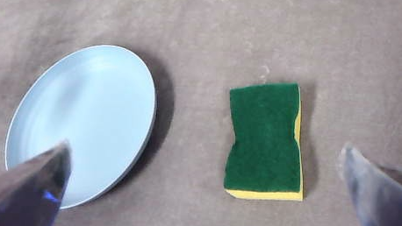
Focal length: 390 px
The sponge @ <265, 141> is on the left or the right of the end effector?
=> right
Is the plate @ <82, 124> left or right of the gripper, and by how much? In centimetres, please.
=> left by 14.7
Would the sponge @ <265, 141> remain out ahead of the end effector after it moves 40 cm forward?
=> no
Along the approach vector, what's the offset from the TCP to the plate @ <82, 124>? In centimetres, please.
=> 30.0
